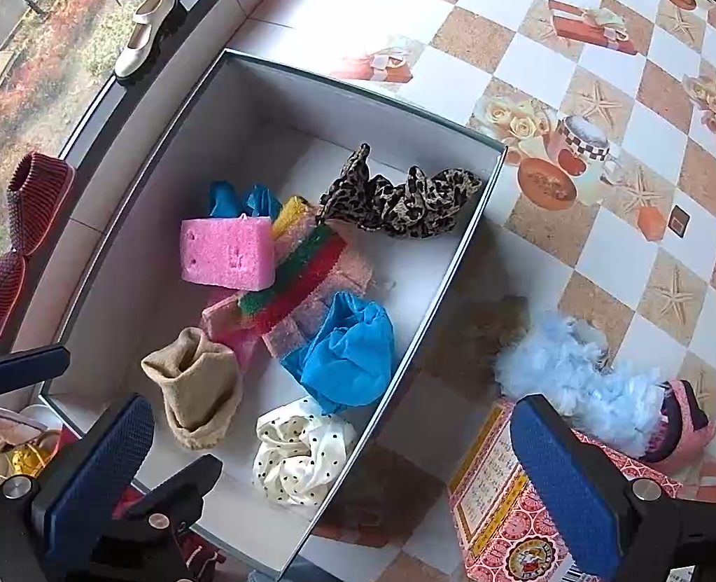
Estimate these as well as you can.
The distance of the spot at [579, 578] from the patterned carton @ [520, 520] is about 5 centimetres.
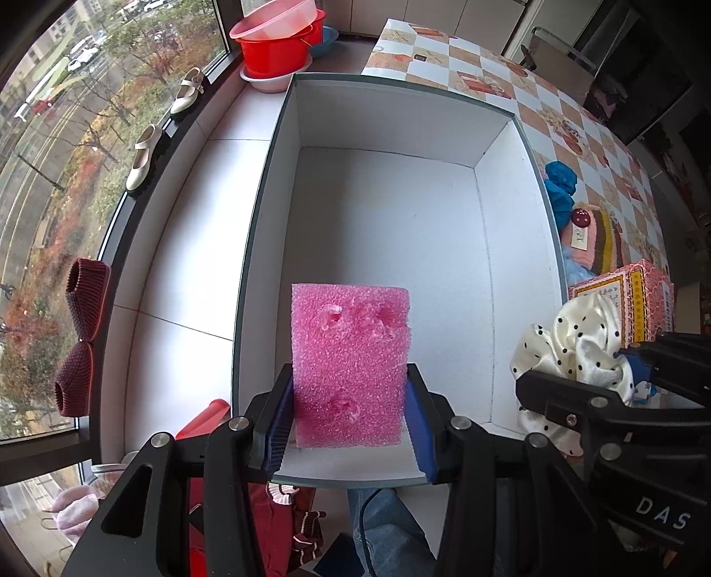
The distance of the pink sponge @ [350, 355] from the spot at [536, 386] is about 8 centimetres.
